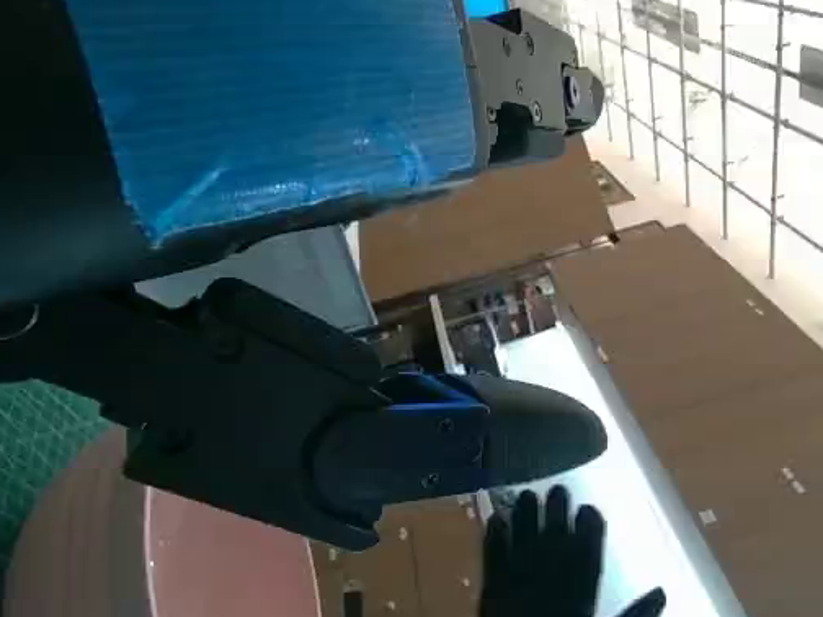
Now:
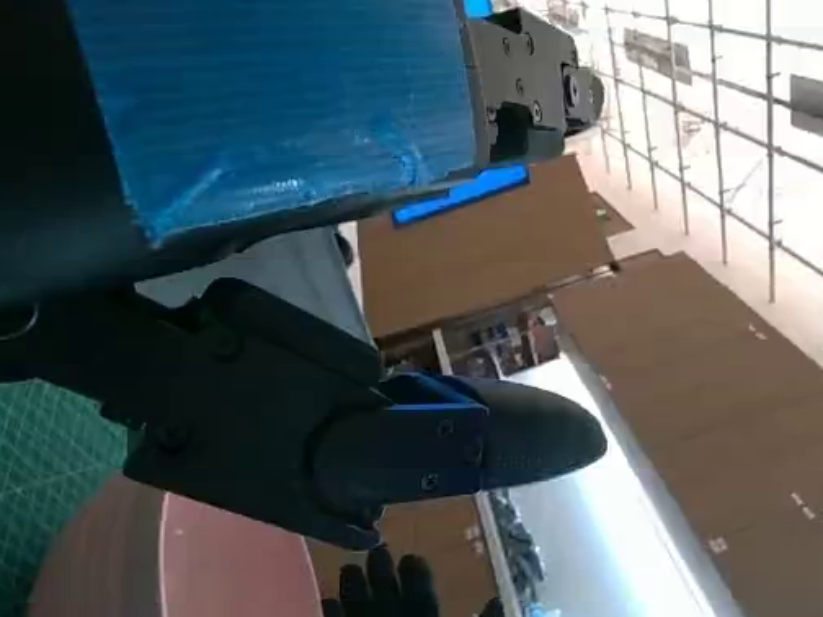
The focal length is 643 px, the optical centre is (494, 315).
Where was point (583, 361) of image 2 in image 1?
[580, 331]
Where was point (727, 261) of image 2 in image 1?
[727, 235]
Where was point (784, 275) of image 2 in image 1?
[784, 250]
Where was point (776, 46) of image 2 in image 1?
[788, 15]
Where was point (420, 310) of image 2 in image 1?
[418, 276]
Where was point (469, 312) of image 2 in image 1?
[466, 279]
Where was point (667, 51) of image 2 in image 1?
[676, 17]
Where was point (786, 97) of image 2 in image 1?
[795, 68]
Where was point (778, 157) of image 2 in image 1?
[784, 130]
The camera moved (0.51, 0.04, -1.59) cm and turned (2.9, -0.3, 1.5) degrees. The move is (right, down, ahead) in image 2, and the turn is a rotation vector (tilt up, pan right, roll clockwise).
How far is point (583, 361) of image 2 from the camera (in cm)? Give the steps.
In image 1: (580, 331)
Lens distortion: small
Corrected for the turn = (580, 331) rotated by (-2.9, 0.3, -1.5) degrees = (584, 361)
Parallax in x = 584 - 583 = 1 px, too small to triangulate
Depth ≈ 341.7 cm
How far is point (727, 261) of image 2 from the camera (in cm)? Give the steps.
In image 1: (727, 235)
Lens distortion: small
Corrected for the turn = (727, 235) rotated by (-2.9, 0.3, -1.5) degrees = (728, 262)
Parallax in x = 728 - 727 = 1 px, too small to triangulate
Depth ≈ 440.3 cm
